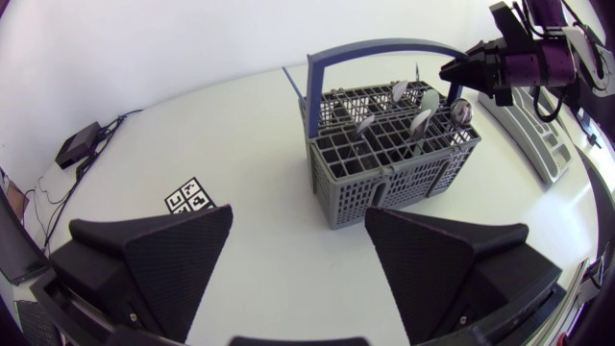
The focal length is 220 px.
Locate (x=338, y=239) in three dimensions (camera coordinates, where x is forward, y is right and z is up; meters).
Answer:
(0.272, 0.054, -0.110)

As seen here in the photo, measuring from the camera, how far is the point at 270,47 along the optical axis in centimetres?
58.5

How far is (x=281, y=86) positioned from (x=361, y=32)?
1.112ft

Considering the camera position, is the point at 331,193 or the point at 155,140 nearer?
the point at 331,193

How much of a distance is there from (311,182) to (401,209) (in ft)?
0.459

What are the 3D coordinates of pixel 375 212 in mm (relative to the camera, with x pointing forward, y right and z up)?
(99, 37, -27)

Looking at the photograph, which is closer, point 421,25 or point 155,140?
point 155,140

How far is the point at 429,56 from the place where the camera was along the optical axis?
661 millimetres

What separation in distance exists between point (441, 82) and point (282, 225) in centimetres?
60.3

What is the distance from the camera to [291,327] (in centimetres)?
19.9

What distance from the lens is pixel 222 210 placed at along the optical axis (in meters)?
0.093

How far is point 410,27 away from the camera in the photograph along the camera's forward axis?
607 mm

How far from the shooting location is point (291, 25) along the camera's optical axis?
1.805 feet

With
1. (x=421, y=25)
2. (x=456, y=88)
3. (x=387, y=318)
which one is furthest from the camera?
(x=421, y=25)

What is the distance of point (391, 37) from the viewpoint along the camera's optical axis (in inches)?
24.79

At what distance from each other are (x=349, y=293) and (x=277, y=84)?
0.510 meters

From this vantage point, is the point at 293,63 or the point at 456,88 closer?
the point at 456,88

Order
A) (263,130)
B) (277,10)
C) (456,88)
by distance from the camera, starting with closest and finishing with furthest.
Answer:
(456,88), (263,130), (277,10)

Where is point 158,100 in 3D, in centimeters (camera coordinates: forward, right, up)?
(59.5, -46.3, 18.6)

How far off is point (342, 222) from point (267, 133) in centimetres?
23.9

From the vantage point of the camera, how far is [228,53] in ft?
1.850

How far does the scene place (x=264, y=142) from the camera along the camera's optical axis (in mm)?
412

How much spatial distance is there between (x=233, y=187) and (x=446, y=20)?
944 millimetres
